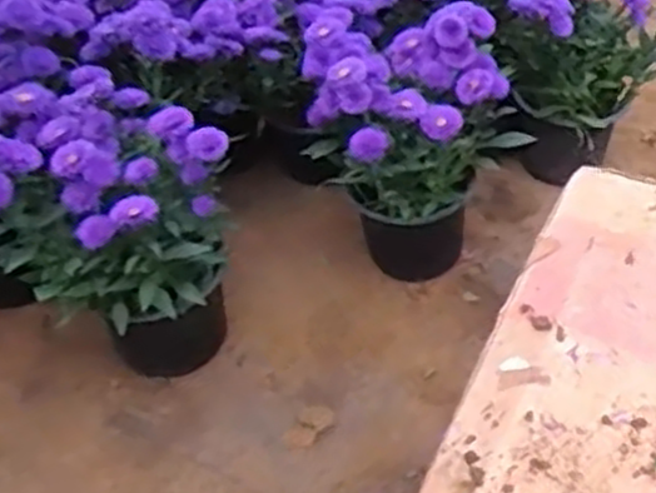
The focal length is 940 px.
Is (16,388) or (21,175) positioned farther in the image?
(16,388)

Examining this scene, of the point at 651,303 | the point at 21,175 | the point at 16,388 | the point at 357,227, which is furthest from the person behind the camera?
the point at 357,227

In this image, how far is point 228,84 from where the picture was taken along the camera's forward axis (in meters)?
1.194

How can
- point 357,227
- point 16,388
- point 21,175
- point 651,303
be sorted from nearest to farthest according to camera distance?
point 651,303 < point 21,175 < point 16,388 < point 357,227

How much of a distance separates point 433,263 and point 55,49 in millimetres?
505

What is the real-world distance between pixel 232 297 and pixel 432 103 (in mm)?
370

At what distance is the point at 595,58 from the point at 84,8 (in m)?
0.617

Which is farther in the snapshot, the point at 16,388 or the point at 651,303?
the point at 16,388

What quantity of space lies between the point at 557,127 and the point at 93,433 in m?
0.662

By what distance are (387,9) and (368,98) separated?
219mm

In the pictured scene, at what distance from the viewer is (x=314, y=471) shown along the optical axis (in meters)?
1.008

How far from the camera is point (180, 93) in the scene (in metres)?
1.151

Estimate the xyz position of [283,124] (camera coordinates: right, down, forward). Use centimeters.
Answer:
(-5.6, -16.2, 126.6)

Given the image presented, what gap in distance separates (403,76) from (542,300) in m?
0.345

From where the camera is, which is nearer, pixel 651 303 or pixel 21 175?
pixel 651 303

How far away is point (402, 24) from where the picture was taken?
113.6 centimetres

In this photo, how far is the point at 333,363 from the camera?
44.12 inches

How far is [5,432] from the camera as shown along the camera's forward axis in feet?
3.625

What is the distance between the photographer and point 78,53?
1109mm

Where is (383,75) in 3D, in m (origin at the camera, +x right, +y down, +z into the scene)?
(0.063, -0.191, 1.051)

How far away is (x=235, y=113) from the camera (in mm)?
1236

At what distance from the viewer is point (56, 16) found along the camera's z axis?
3.594 feet

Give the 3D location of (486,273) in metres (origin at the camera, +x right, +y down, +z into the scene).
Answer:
(0.201, 0.034, 1.185)
